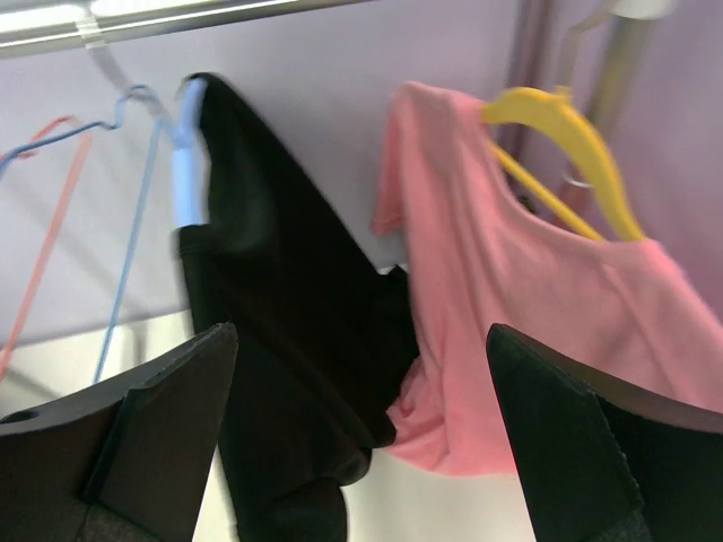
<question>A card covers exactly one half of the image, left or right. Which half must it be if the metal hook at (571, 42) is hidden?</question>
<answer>right</answer>
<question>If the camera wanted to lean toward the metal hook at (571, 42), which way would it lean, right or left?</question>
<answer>right</answer>
